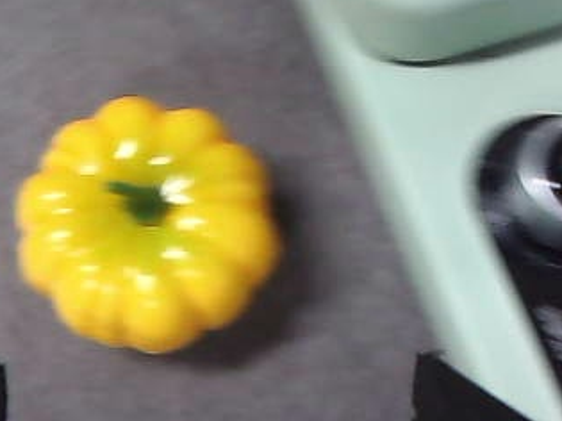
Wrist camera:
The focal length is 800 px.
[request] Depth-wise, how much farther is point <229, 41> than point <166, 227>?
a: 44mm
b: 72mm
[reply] b
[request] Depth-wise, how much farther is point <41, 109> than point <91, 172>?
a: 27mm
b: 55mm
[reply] b
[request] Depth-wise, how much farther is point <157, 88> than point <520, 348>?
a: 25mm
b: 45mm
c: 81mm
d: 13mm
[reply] c
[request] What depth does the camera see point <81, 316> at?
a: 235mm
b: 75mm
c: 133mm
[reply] a
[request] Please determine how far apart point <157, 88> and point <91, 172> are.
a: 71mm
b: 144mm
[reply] a
